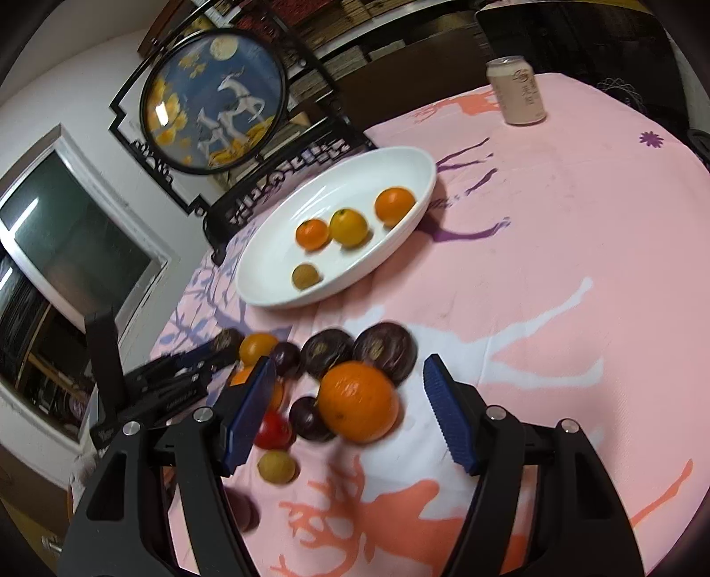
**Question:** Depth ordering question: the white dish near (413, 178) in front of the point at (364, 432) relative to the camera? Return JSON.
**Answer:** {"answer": false}

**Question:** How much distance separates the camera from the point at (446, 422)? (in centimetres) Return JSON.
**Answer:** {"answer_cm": 8.9}

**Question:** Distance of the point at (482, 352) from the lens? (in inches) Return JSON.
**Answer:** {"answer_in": 5.5}

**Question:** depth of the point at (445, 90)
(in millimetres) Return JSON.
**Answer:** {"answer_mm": 813}

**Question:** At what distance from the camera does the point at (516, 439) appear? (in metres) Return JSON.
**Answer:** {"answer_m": 0.061}

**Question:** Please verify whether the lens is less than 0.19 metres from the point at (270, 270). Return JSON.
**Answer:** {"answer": false}

